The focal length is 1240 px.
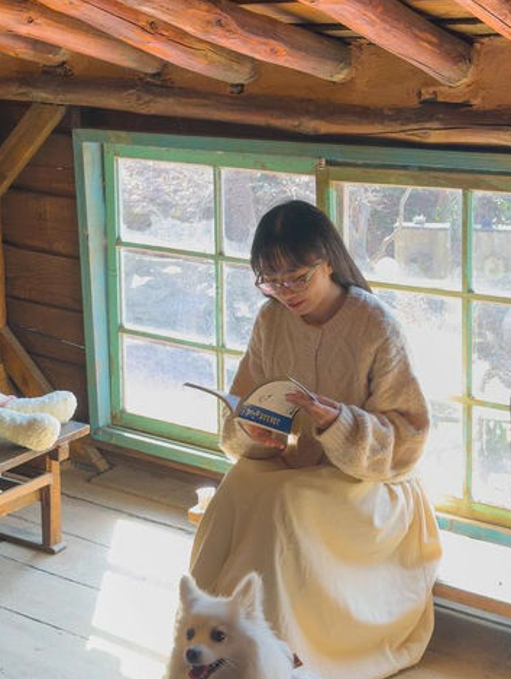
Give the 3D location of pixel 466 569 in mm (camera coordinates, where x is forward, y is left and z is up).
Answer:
(3754, -651, -708)

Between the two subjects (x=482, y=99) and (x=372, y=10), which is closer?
(x=372, y=10)

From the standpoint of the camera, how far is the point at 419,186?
396cm

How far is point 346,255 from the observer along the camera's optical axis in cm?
356

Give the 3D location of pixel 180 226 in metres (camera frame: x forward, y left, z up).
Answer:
(4.81, 0.29, 0.43)

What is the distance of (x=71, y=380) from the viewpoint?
529 cm

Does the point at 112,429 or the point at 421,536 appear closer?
the point at 421,536

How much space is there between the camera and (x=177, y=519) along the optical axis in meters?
4.72

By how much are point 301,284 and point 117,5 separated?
1027 millimetres

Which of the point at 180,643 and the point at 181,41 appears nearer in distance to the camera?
the point at 180,643

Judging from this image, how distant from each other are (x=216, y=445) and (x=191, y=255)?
2.45ft

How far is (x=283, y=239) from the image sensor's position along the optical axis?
3341 millimetres

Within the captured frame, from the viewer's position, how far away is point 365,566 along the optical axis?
352cm

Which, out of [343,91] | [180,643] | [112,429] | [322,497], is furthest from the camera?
[112,429]

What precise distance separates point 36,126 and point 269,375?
1.93 metres

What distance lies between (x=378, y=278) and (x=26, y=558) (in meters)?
1.62

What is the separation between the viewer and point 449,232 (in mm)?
3977

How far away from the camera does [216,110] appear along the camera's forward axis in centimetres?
439

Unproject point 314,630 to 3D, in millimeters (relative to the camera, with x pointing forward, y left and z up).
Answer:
(3405, -165, -812)

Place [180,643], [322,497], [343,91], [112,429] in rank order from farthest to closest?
[112,429] > [343,91] > [322,497] > [180,643]

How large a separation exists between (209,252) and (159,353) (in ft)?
1.74

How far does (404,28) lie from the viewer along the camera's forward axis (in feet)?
11.1

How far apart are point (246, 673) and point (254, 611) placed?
142 mm
